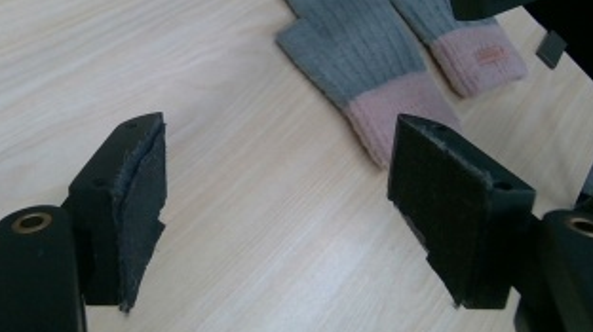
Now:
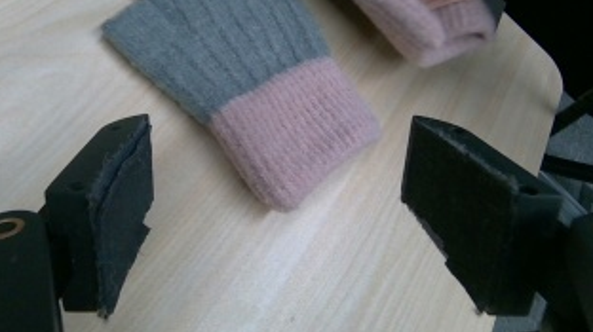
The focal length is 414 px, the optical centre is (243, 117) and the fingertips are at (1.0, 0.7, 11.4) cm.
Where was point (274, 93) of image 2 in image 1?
[389, 92]
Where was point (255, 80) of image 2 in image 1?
[376, 82]
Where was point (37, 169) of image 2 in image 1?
[238, 123]
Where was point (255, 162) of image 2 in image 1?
[378, 136]
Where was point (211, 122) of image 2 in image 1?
[348, 106]
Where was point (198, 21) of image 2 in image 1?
[338, 37]
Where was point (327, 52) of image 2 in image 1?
[425, 68]
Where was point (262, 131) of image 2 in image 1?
[383, 116]
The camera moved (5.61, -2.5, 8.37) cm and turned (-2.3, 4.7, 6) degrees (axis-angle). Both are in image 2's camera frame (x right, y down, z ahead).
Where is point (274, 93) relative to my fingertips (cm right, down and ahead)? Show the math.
Match in image 1: (389, 92)
Lens distortion: small
With the camera's turn undone = (389, 92) rotated by (2.3, -4.7, -6) degrees = (348, 63)
Disparity in x = 348 − 274 = 74 px
Pixels from centre = 348 − 243 = 105 px
Depth = (focal length × move right − pixels from centre × move ahead) ÷ disparity = (414 × 5.61 − 105 × 8.37) ÷ 74 = (2322.54 − 878.85) ÷ 74 = 1443.69 ÷ 74 = 19.5 cm
Right of the camera = (x − centre x) × depth ÷ focal length = (274 − 243) × 19.5 ÷ 414 = 1.5 cm
Down from the camera = (y − centre y) × depth ÷ focal length = (93 − 117) × 19.5 ÷ 414 = -1.1 cm
From the fingertips = (right, down, depth) − fingertips = (1.5, -1.1, 19.5) − (1.0, 0.7, 11.4) = (0.5, -1.8, 8.1) cm
If I closed now, would that point be between the fingertips? no
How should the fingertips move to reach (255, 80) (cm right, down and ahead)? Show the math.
Match in image 1: (376, 82)
Lens distortion: small
With the camera's turn undone = (376, 82) rotated by (2.3, -4.7, -6) degrees = (335, 54)
Disparity in x = 335 − 255 = 80 px
Pixels from centre = 335 − 243 = 92 px
Depth = (focal length × move right − pixels from centre × move ahead) ÷ disparity = (414 × 5.61 − 92 × 8.37) ÷ 80 = (2322.54 − 770.04) ÷ 80 = 1552.5 ÷ 80 = 19.4 cm
Right of the camera = (x − centre x) × depth ÷ focal length = (255 − 243) × 19.4 ÷ 414 = 0.6 cm
Down from the camera = (y − centre y) × depth ÷ focal length = (80 − 117) × 19.4 ÷ 414 = -1.7 cm
From the fingertips = (right, down, depth) − fingertips = (0.6, -1.7, 19.4) − (1.0, 0.7, 11.4) = (-0.4, -2.4, 8.0) cm
If I closed now, would that point be between the fingertips? no
